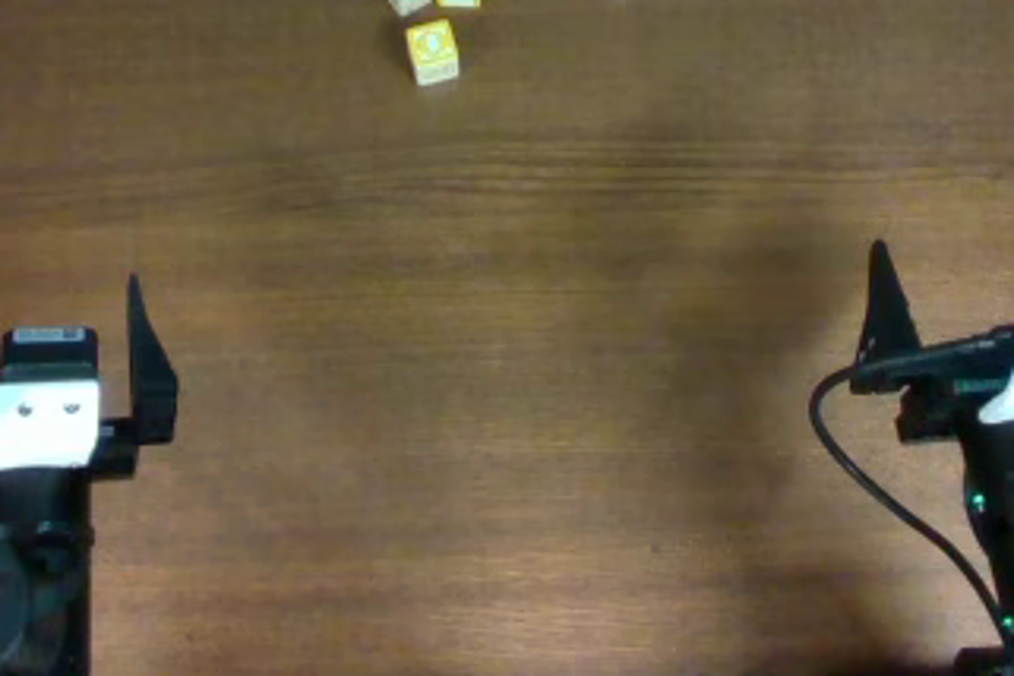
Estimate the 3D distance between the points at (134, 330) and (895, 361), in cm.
38.4
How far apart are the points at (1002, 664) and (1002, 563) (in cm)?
4.9
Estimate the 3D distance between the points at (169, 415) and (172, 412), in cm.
0.3
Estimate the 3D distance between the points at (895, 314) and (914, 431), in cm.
6.3
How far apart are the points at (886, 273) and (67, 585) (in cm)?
43.2
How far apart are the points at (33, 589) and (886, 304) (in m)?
0.425
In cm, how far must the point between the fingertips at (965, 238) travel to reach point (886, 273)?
5.9
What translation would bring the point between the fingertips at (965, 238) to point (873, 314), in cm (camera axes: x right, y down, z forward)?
-5.2, 3.9, -0.9
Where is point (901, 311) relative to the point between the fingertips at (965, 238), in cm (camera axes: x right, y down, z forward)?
-4.8, 3.3, -4.7
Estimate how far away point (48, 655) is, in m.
0.631
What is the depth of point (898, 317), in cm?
72.3
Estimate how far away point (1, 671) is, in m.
0.591
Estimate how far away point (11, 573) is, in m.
0.599
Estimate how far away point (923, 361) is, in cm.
70.5
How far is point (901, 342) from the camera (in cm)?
71.0
